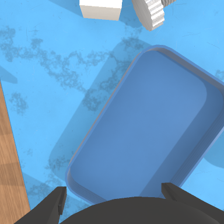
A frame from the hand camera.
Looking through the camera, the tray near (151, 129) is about 261mm away.
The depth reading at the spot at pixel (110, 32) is 243mm.
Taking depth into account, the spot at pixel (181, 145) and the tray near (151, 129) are 45mm apart.
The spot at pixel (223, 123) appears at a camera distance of 244mm.
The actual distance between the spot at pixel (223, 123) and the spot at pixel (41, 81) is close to 226mm.
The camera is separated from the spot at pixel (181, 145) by 266mm.
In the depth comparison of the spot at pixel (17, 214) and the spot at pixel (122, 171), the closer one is the spot at pixel (122, 171).
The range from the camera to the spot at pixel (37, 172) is 267mm.
